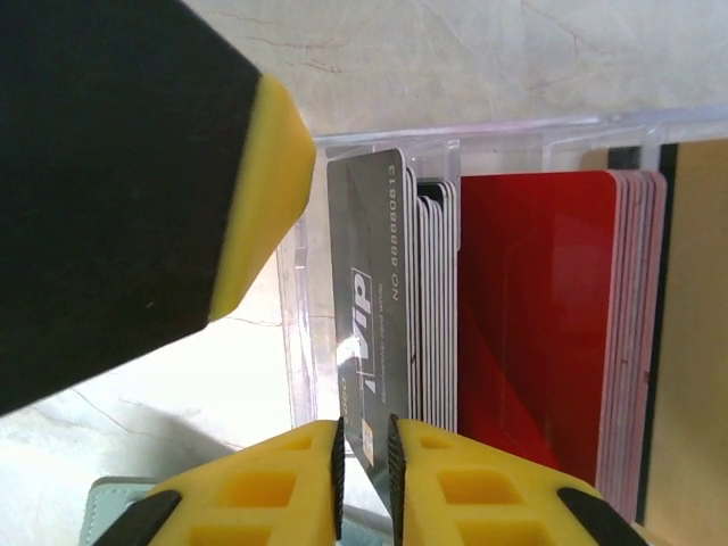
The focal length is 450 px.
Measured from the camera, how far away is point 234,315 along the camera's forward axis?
15.2 cm

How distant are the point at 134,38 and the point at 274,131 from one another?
1.6 cm

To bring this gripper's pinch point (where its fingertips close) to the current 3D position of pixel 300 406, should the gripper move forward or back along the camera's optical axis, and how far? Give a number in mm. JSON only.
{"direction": "forward", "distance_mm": 64}

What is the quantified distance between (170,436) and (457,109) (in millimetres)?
151

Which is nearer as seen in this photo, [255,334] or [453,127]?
[453,127]

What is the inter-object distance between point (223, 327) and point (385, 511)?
0.089 metres

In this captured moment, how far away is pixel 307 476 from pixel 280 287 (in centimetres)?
8.7

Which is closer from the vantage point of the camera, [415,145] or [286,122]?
[286,122]

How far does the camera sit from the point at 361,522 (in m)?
0.163

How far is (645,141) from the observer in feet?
0.418

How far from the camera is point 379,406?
0.337 feet

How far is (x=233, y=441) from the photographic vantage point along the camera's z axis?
163mm

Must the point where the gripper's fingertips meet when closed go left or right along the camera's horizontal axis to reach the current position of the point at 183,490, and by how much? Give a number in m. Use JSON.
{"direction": "left", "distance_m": 0.027}

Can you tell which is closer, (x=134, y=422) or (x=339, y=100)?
(x=339, y=100)

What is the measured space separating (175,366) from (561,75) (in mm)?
156

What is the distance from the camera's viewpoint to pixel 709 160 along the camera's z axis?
0.077m

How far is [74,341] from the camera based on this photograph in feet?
0.150

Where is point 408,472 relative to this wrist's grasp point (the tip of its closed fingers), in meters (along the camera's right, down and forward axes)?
(0.006, -0.005, -0.025)

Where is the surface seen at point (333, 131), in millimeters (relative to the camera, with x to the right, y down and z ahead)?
(-8, -44, 136)

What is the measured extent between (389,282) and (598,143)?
84mm

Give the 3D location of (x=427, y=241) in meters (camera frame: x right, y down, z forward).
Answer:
(0.013, -0.006, 0.086)

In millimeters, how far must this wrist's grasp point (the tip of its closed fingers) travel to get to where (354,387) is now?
25

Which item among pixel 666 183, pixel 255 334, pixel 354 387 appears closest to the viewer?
pixel 666 183

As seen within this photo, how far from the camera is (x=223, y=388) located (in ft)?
0.520

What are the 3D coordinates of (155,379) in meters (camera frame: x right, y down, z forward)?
(-0.074, 0.038, 0.161)

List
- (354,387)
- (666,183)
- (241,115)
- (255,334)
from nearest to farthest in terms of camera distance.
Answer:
(241,115) → (666,183) → (354,387) → (255,334)

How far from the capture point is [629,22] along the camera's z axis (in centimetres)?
12.2
